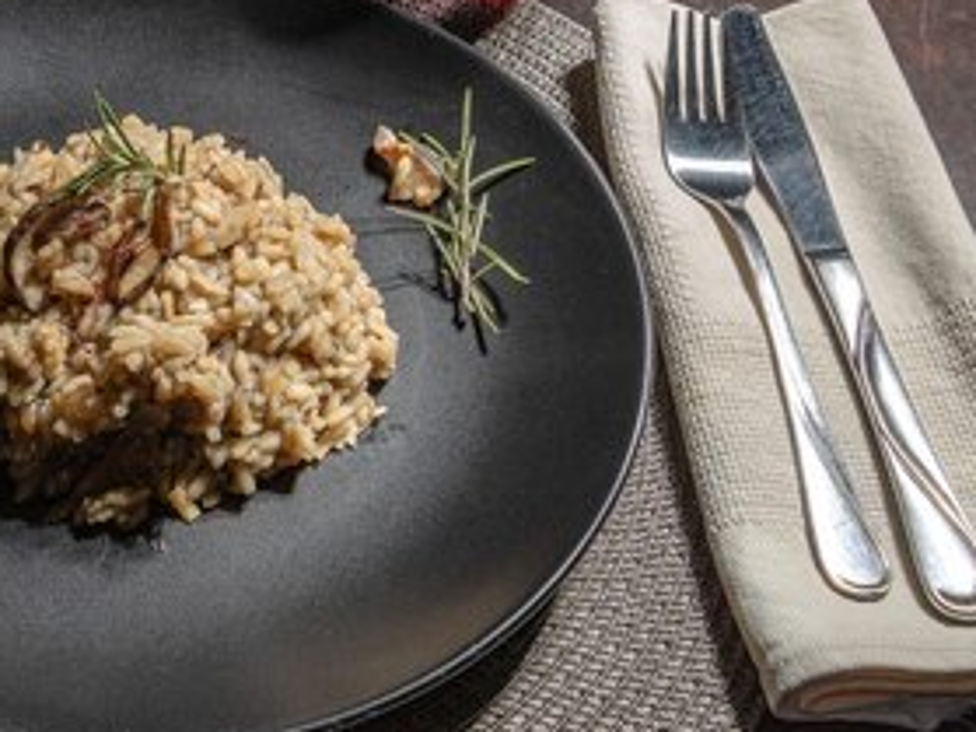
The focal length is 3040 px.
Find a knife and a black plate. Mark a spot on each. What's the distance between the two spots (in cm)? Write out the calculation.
Knife: pixel (858, 330), depth ≈ 87.0 cm
Black plate: pixel (222, 579), depth ≈ 81.1 cm
Offset across the image ≈ 19.3 cm
Depth offset = 87.0 - 81.1 = 5.9 cm
Total distance = √(offset across the image² + depth offset²) = √(19.3² + 5.9²) = 20.2 cm
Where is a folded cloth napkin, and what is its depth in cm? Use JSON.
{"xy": [939, 369], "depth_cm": 87.0}
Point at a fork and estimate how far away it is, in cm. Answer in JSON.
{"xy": [729, 194], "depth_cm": 91.3}
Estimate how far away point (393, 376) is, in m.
0.858
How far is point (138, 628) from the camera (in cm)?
80.0
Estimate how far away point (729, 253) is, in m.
0.899
